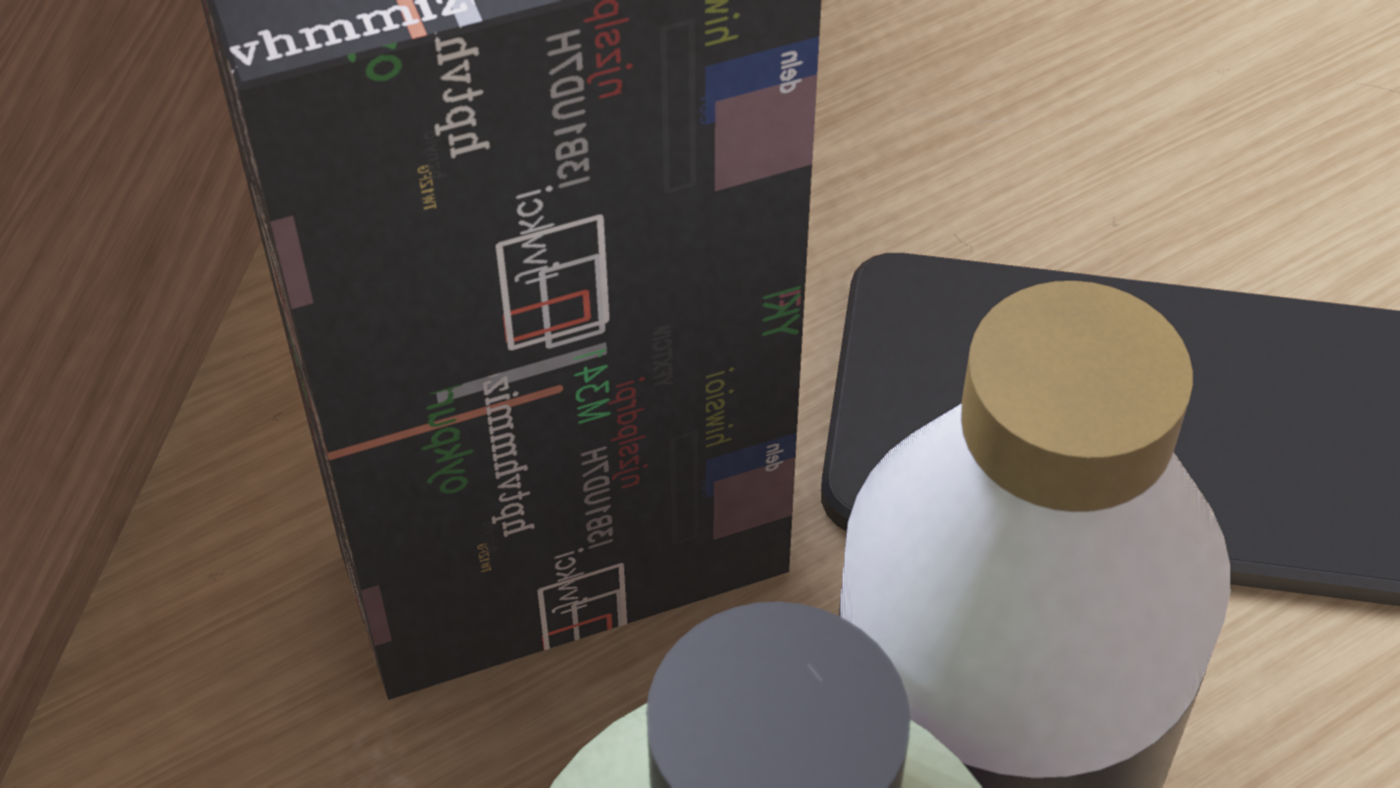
> So how far away from us is the bottle located at (1048,550) in this picture? Reply in plain English.
About 11.8 in from the camera.
> From where this photo was taken, how far away is the point at (1057,720)? Reply in plain English.
Roughly 12.3 in.
> From the viewpoint of this shot, is the point at (1330,149) under 30 in away?
yes
> How long would a straight line from the bottle located at (1048,550) to the point at (817,294) be? Reply in plain English.
roughly 8.2 in
